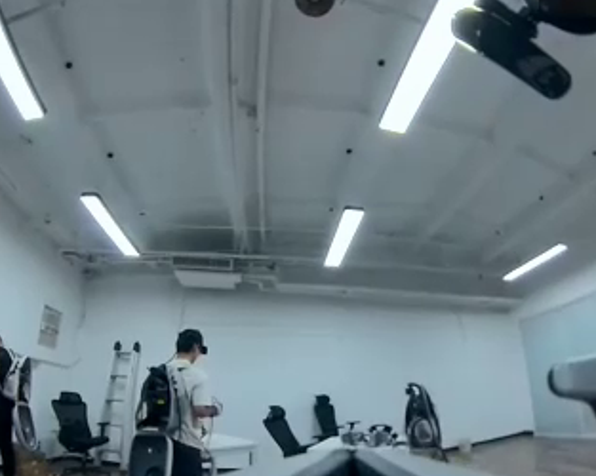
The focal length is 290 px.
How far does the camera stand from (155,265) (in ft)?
13.181

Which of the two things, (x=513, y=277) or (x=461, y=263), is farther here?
(x=461, y=263)

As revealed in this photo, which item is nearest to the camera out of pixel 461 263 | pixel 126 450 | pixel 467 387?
pixel 126 450

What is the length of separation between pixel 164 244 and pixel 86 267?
1.365 m

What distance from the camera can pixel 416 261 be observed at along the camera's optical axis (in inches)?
169.37

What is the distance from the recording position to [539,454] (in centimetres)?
214.6

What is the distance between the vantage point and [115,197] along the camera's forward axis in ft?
10.399

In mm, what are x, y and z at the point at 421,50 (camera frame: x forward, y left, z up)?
(1374, -606, 1027)

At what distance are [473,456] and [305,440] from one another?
7.762 ft

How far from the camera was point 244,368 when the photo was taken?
3558 mm

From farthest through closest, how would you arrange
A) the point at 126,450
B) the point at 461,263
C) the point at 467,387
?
the point at 461,263 > the point at 467,387 > the point at 126,450

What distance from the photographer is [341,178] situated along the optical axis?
10.616 ft

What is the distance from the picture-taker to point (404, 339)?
3.943 metres

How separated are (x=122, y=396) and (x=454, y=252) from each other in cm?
547.7

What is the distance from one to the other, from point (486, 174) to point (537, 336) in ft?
10.737

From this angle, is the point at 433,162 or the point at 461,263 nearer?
the point at 433,162

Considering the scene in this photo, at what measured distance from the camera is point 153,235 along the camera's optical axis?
3.842 meters

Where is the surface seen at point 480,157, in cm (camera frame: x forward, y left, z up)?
(280.4, -193.4, 97.3)

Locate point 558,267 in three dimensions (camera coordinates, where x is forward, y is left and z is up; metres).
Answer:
(3.680, -4.337, -0.258)

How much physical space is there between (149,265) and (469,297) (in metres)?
5.007

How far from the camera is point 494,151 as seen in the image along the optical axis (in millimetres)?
2675

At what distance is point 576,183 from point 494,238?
161.8 centimetres
